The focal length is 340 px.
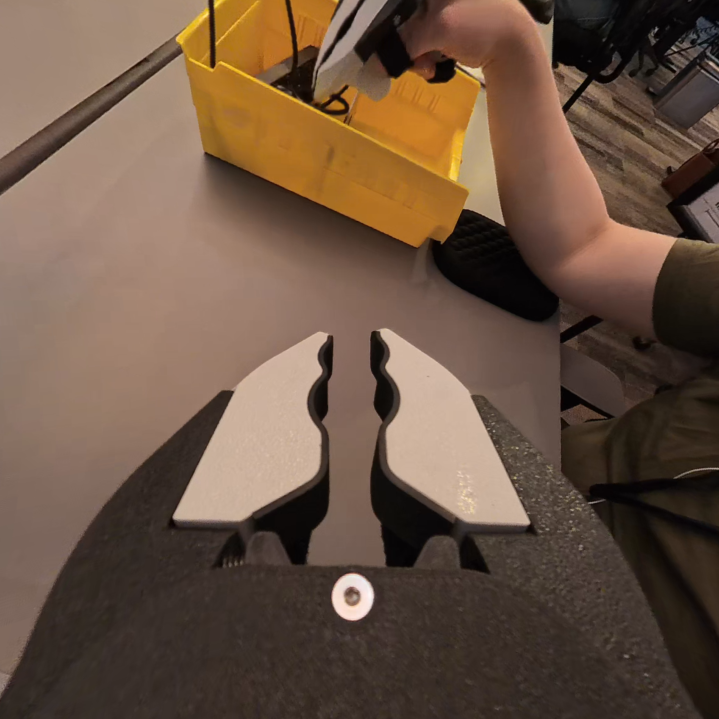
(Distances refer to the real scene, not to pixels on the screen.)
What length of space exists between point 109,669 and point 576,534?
7.3 cm

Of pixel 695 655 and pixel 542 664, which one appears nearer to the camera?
pixel 542 664

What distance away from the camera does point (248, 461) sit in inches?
2.92

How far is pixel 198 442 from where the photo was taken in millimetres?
78

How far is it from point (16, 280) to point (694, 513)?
0.619 metres

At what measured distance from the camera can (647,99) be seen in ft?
10.546

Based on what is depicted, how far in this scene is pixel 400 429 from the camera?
0.083 metres

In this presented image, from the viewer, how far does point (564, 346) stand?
0.610m

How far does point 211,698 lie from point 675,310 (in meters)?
0.472

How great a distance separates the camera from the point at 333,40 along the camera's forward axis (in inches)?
11.76

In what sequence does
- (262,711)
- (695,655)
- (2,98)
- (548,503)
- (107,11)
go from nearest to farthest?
(262,711) < (548,503) < (695,655) < (2,98) < (107,11)

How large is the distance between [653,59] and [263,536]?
551.1cm

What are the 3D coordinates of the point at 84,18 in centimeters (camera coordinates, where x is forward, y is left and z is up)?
(38.6, 31.7, 39.0)

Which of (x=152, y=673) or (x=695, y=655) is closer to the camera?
(x=152, y=673)

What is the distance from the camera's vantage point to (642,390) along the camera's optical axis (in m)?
1.598

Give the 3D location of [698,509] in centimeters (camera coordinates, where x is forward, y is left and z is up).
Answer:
(32.5, -31.8, -14.2)

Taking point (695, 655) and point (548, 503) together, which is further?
point (695, 655)

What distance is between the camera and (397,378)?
10.1 cm

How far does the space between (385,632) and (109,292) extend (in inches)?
12.88

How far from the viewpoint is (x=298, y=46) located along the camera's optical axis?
1.350 ft

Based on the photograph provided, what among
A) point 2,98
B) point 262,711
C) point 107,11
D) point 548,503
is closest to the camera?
point 262,711

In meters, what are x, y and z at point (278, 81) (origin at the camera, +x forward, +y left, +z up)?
(0.372, 0.089, 0.304)

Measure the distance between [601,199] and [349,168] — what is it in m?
0.276
